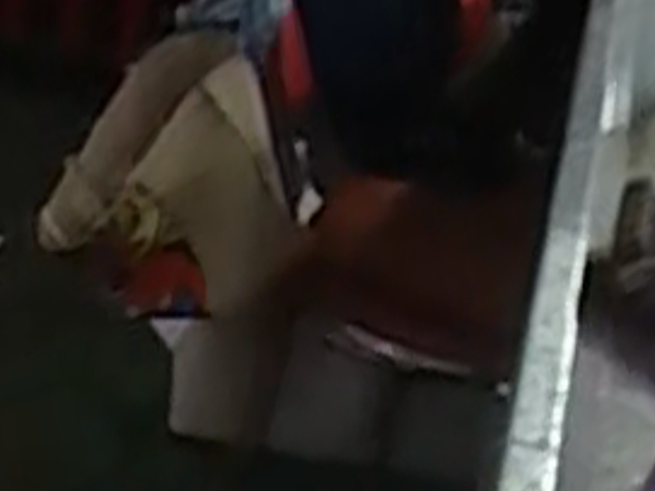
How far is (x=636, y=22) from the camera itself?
1.701m

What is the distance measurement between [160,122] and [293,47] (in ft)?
0.457

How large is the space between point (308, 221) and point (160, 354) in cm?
26.4

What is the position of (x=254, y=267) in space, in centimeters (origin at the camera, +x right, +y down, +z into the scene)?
(-7.1, 2.1, 168.2)

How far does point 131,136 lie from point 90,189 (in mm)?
82

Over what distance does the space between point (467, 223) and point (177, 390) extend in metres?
0.488

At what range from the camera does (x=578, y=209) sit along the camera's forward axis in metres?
1.107

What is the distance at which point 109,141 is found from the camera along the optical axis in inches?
60.95

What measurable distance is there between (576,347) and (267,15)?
0.731m

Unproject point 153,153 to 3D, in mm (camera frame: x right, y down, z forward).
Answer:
(-156, -83, 1538)

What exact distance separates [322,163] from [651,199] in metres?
0.709

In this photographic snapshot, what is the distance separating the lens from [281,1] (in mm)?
1574

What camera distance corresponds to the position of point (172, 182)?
5.072 feet

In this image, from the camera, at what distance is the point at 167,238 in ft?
5.202

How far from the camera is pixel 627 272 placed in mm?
980

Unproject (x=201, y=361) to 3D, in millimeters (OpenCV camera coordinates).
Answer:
(-136, 126, 1856)

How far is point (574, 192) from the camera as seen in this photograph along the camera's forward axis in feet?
3.668

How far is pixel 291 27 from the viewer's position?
5.207ft
